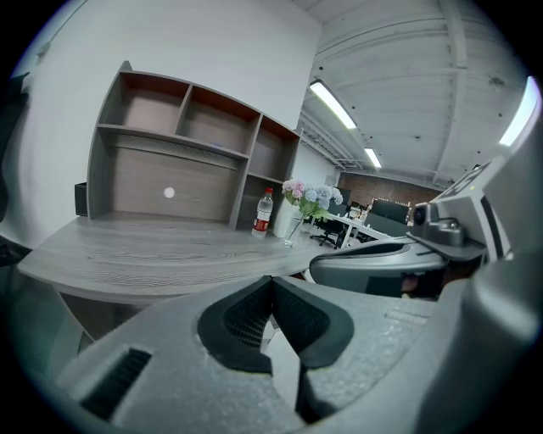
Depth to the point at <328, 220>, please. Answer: 3.11 m.
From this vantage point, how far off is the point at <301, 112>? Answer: 2.40 m.
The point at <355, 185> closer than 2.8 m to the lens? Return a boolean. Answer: False
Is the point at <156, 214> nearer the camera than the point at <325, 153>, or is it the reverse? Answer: The point at <156, 214>.
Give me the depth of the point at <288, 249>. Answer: 0.53 m.
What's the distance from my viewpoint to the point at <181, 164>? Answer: 0.48 m.
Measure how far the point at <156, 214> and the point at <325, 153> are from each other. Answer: 4.91 m.
